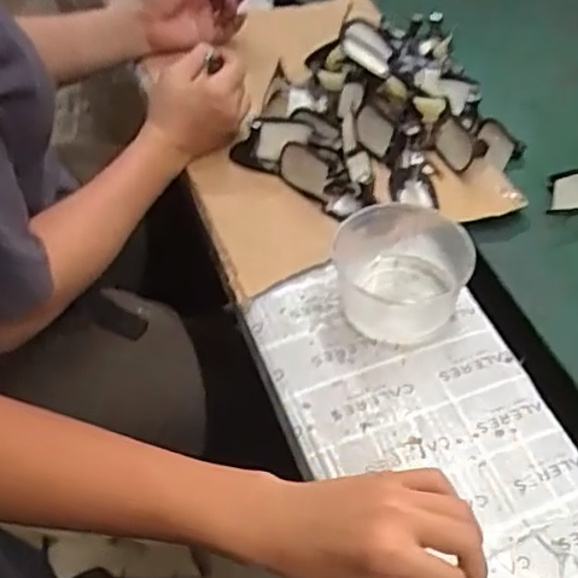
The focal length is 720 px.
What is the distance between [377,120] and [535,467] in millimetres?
430

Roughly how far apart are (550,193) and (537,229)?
1.97 inches

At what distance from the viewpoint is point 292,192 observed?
29.89 inches

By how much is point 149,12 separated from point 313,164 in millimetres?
345

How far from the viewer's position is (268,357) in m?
0.62

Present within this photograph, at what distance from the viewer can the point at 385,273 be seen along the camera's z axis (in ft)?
2.20

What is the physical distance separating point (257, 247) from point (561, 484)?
353 millimetres

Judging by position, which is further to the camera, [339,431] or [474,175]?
[474,175]

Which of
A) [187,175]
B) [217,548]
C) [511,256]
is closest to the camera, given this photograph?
[217,548]

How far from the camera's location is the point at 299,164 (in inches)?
29.85

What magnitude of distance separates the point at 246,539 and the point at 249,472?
46mm

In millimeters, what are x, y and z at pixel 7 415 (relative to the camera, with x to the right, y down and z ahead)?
(-166, 78, 461)

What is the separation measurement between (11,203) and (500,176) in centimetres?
46.8

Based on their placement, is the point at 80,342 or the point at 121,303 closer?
the point at 80,342

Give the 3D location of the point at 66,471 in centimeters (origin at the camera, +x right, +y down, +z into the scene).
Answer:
(-12.9, 10.9, 44.6)

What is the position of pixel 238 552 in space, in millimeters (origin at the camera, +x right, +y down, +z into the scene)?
(-29, 159, 432)

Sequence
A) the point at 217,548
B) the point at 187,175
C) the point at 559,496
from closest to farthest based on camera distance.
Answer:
the point at 217,548 → the point at 559,496 → the point at 187,175

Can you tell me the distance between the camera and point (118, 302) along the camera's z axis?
0.83 m

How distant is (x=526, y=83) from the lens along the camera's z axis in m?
1.20

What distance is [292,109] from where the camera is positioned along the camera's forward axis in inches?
31.79

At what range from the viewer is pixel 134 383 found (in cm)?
72.5

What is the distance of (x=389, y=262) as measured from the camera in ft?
2.20

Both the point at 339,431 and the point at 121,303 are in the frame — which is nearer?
the point at 339,431
